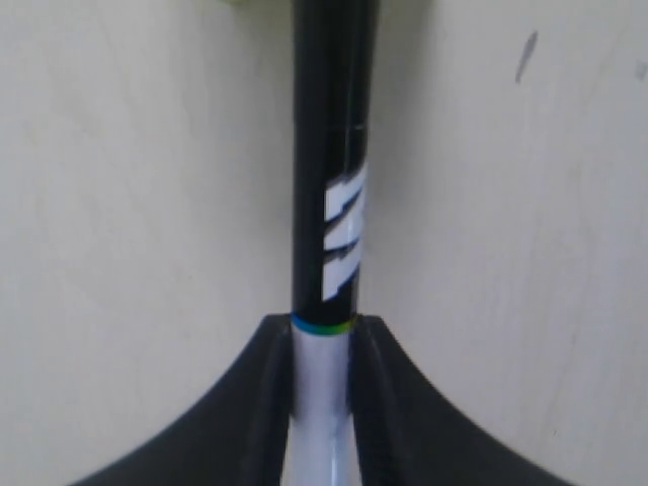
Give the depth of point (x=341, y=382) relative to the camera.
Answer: 4.2 inches
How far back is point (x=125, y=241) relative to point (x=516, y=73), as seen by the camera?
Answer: 1.0 inches
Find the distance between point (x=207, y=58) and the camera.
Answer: 5.8 inches
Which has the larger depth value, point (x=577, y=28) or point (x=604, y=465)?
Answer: point (x=604, y=465)
